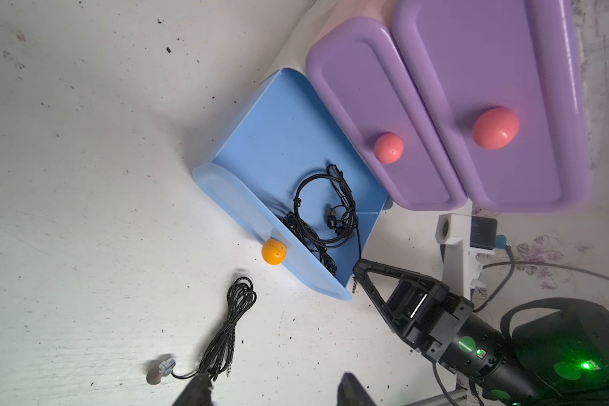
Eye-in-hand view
Prompt: In the camera image, which way does the gripper travel when it goes straight from the purple drawer fronts seen at (481,68) over to the braided earphones seen at (228,329): right or left? Answer in JSON.
Response: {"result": "left"}

Prompt: Suppose the purple drawer fronts seen at (481,68) gets towed away from the braided earphones seen at (228,329). Which side of the purple drawer fronts seen at (481,68) is at the back, right or left? Answer in JSON.
Response: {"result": "left"}

Prompt: Suppose scene points in front of the lens get negative z values. Which object's z is the minimum of the two, the purple drawer fronts seen at (481,68) or the shiny orange knob seen at (274,251)? Answer in JSON.
Response: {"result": "the shiny orange knob"}

